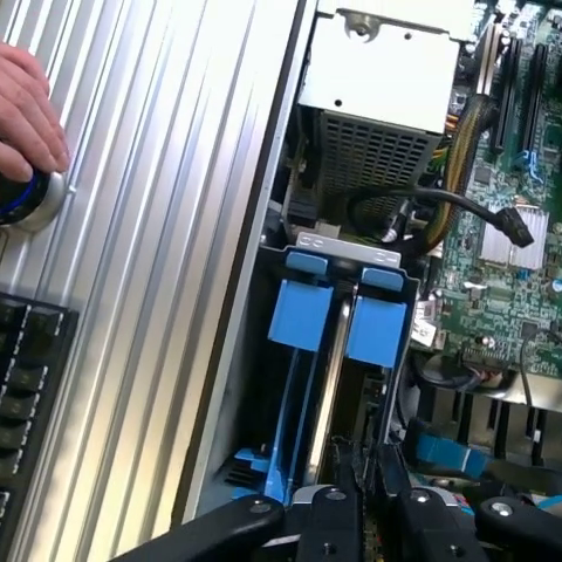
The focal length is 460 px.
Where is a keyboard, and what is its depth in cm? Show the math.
Pixel: (14, 340)
Endpoints: (16, 297), (16, 528)
Size in pixels = 528 - 297 = 231 px
Real size ≈ 16.1 cm
Depth = focal length * real size / size in pixels = 460 * 16.1 / 231 = 32.1 cm
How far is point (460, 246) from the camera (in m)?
0.336
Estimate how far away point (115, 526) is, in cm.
32.9
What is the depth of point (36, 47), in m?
0.375
